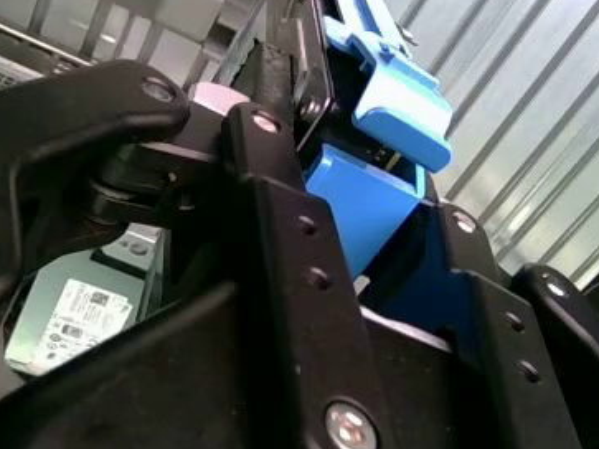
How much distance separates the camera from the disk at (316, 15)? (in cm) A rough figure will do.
17 centimetres
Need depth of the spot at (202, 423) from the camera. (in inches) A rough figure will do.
3 inches
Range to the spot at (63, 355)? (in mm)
427 millimetres
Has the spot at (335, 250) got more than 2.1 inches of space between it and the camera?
Yes
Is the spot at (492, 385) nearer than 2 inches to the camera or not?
No
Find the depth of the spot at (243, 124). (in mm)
110 millimetres
